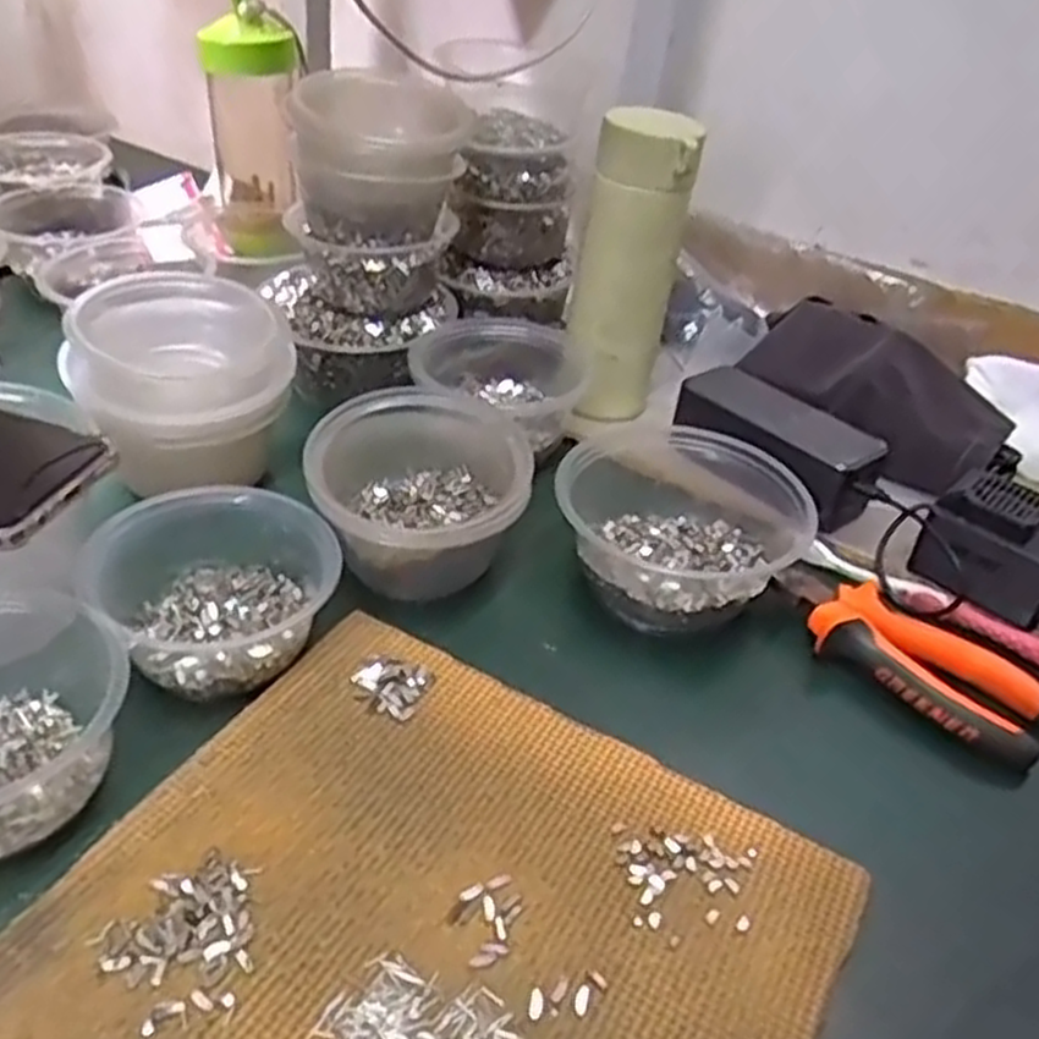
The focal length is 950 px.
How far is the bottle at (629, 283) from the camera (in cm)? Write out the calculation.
Edge pixels: (656, 107), (593, 420)
Actual size ≈ 21.0 cm
Apparent size = √((656 - 593)² + (420 - 107)²) = 319 px
Depth = focal length · actual size / apparent size = 950 · 21.0 / 319 = 62.5 cm
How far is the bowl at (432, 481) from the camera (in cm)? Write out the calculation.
Edge pixels: (303, 473), (534, 473)
Actual size ≈ 12.5 cm
Apparent size = 534 - 303 = 231 px
Depth = focal length · actual size / apparent size = 950 · 12.5 / 231 = 51.4 cm
